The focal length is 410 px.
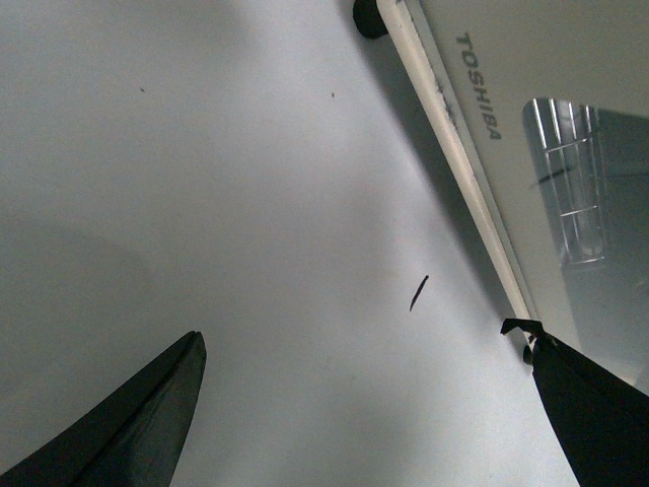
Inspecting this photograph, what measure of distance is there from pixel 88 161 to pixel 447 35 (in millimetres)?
113

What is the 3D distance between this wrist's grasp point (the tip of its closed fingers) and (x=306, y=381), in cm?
6.0

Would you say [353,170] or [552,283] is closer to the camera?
[353,170]

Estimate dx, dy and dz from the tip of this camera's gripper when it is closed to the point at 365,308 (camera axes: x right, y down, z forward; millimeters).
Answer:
(9, 5, 75)

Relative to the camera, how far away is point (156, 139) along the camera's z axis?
10.7cm

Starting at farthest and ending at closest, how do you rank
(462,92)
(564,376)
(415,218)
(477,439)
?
(477,439) → (415,218) → (462,92) → (564,376)

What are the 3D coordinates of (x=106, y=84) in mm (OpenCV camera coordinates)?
(-53, -40, 98)

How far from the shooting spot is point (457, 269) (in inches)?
9.48

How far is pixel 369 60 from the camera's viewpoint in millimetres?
168

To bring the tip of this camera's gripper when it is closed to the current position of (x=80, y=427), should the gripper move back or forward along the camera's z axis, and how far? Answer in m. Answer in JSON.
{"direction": "back", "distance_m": 0.033}

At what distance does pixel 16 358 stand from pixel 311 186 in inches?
3.92

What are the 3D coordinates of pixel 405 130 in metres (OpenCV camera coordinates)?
(0.038, -0.056, 0.191)

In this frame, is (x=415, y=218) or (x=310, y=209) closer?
(x=310, y=209)

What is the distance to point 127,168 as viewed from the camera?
0.102 m

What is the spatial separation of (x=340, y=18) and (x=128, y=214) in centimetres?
11.0

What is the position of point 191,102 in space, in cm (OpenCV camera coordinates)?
(-3.7, -4.1, 11.3)

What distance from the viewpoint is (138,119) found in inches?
4.09

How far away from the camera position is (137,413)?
72 mm

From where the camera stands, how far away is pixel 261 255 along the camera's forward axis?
13.3 cm

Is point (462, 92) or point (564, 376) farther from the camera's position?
point (462, 92)

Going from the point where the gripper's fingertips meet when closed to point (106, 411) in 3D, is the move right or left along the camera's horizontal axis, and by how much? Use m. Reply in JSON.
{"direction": "left", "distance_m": 0.048}

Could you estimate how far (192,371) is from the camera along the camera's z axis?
0.092 metres

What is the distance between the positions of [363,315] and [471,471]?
0.181 m

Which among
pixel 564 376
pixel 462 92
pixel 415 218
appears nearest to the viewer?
pixel 564 376

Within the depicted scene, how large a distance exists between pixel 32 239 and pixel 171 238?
32 mm

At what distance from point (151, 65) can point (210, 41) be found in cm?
2.1

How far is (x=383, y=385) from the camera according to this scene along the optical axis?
191mm
